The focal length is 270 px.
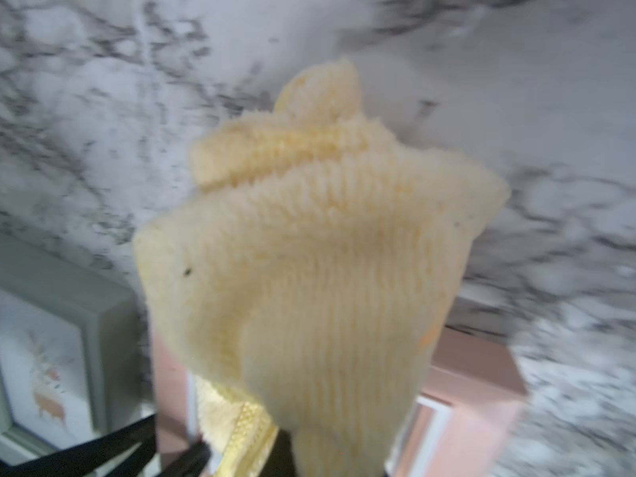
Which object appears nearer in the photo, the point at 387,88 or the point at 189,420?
the point at 387,88

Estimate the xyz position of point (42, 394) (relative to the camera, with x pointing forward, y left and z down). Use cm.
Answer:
(20.2, 20.0, 10.6)

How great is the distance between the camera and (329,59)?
0.087 m

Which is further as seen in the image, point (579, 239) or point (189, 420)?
point (189, 420)

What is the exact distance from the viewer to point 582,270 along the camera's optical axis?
0.280 feet

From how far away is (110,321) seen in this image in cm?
14.5

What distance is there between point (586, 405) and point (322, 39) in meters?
0.156

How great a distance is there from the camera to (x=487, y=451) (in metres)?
0.093

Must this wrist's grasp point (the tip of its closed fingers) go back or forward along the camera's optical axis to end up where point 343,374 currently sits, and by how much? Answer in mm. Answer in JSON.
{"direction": "back", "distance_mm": 36}

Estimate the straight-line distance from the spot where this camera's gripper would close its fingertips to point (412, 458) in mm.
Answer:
45

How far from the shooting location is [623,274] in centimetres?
8.2

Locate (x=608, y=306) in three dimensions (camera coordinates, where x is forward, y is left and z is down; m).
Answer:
(0.086, -0.097, 0.021)

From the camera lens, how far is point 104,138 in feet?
0.409

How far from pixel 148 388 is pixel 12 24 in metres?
0.189

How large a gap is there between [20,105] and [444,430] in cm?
23.2

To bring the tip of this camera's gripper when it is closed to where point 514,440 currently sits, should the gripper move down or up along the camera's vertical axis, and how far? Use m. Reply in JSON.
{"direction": "down", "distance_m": 0.030}

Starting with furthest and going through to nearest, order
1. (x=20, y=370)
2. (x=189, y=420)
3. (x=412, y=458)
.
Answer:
(x=20, y=370), (x=189, y=420), (x=412, y=458)

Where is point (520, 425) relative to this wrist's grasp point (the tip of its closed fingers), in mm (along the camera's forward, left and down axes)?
(12, -80, 22)

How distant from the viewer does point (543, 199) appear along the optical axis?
82 mm

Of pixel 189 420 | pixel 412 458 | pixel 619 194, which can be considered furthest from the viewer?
pixel 189 420

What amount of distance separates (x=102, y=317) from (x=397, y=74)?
0.170 m

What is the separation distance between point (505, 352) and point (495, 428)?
0.078 ft

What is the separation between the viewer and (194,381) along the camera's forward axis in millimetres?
125

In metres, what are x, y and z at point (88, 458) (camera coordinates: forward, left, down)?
(0.130, 0.107, 0.095)

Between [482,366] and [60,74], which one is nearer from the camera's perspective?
[482,366]

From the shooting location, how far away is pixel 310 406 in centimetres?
6.1

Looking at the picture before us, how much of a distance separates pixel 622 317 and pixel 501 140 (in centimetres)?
6.9
